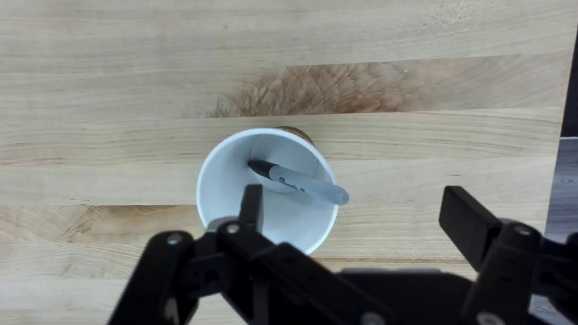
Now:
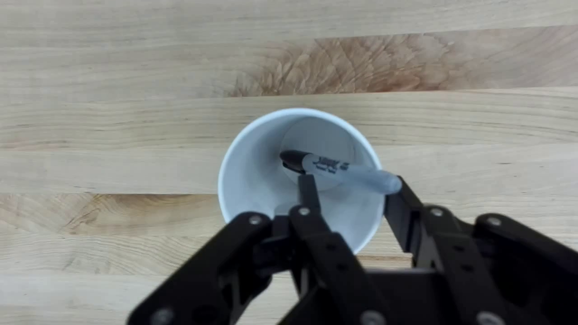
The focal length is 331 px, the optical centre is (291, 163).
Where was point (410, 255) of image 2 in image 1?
[376, 257]
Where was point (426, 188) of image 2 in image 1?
[389, 198]
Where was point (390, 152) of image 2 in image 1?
[356, 166]
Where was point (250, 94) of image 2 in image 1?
[230, 115]
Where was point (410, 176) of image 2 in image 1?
[375, 186]
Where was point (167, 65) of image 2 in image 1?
[154, 89]
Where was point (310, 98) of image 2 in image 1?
[284, 119]
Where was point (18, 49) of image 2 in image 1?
[15, 75]
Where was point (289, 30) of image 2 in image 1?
[263, 58]
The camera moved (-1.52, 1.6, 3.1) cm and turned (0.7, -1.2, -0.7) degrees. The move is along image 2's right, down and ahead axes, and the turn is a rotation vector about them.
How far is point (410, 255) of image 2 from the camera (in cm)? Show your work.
In image 1: (376, 257)
Lens distortion: small
Corrected for the turn = (376, 257) rotated by (-0.7, 1.2, 0.7) degrees = (383, 263)
Parallax in x = 383 − 410 = -27 px
Pixels from centre = 383 − 291 = 92 px
Depth = (focal length × move right − pixels from centre × move ahead) ÷ parallax = (331 × (-1.52) − 92 × 3.1) ÷ (-27) = (-503.12 − 285.2) ÷ (-27) = -788.32 ÷ (-27) = 29.2 cm
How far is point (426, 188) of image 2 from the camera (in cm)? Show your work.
In image 1: (389, 198)
Lens distortion: small
Corrected for the turn = (389, 198) rotated by (-0.7, 1.2, 0.7) degrees = (396, 204)
Parallax in x = 396 − 426 = -30 px
Pixels from centre = 396 − 291 = 105 px
Depth = (focal length × move right − pixels from centre × move ahead) ÷ parallax = (331 × (-1.52) − 105 × 3.1) ÷ (-30) = (-503.12 − 325.5) ÷ (-30) = -828.62 ÷ (-30) = 27.6 cm
